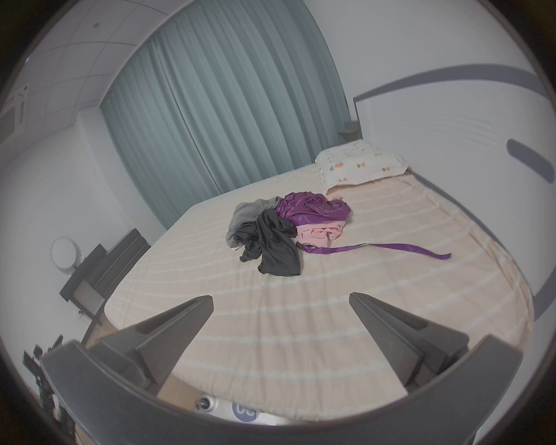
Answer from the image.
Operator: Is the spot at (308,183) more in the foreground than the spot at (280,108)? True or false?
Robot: true
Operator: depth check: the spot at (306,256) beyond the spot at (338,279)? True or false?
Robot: true
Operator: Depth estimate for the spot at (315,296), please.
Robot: Estimated at 33.4 cm.
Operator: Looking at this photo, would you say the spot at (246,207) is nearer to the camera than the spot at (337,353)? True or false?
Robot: false
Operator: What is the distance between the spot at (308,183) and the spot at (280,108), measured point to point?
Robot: Around 95.8 cm, point to point.
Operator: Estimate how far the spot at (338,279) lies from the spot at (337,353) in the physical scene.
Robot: Roughly 17.4 cm in a straight line.
